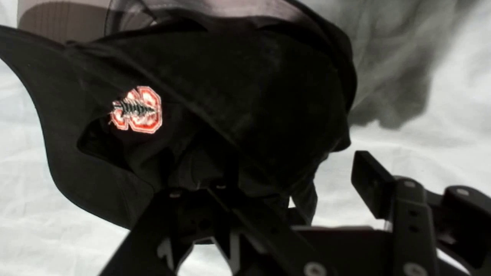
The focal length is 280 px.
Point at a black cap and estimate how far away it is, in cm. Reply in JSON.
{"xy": [275, 87], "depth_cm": 12.2}
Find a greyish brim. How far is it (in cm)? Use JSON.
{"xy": [61, 23], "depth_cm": 22.2}
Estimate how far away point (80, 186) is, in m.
0.241
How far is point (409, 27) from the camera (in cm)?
18.6
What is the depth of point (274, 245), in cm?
8.0
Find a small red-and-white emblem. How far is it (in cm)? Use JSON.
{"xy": [138, 109], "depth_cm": 21.4}
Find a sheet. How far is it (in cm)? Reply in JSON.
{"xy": [440, 165], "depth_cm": 21.8}
